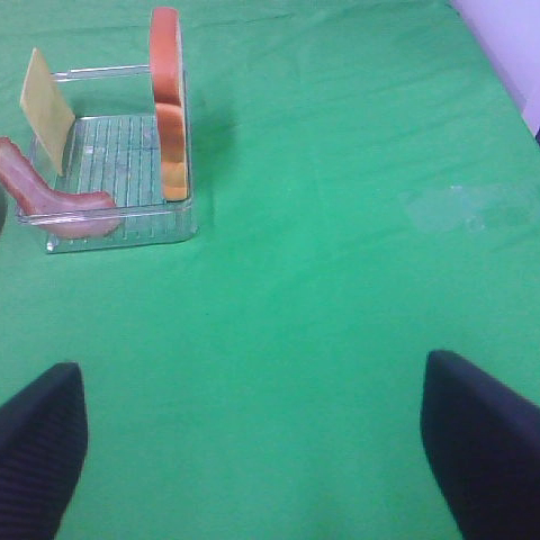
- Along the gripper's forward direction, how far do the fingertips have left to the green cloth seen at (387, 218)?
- 13.6 in forward.
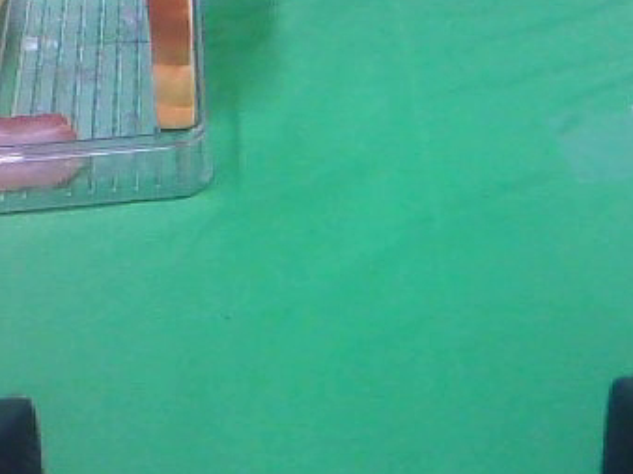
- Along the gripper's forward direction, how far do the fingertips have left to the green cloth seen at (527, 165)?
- 13.5 in forward.
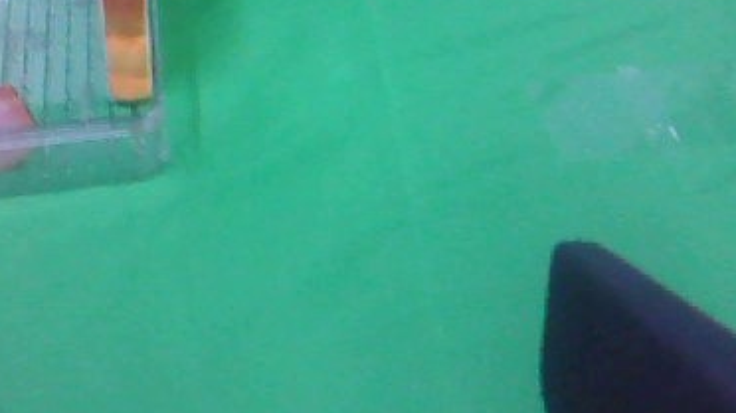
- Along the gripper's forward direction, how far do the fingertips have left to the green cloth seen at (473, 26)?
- 14.9 in forward.
